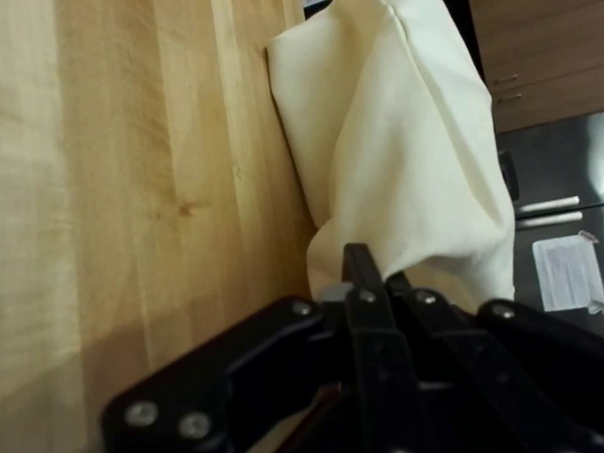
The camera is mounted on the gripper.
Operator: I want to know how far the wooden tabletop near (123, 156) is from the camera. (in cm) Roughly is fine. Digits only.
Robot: 16
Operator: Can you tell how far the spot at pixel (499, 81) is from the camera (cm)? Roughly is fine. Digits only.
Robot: 267
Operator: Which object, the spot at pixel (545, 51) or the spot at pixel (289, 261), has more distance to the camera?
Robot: spot at pixel (545, 51)
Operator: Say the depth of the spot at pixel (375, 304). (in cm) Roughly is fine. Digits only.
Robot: 12
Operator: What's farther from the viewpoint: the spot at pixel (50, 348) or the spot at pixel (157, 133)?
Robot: spot at pixel (157, 133)
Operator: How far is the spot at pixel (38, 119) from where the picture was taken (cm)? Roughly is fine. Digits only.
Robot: 13
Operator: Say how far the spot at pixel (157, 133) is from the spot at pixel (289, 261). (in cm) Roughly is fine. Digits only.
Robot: 14
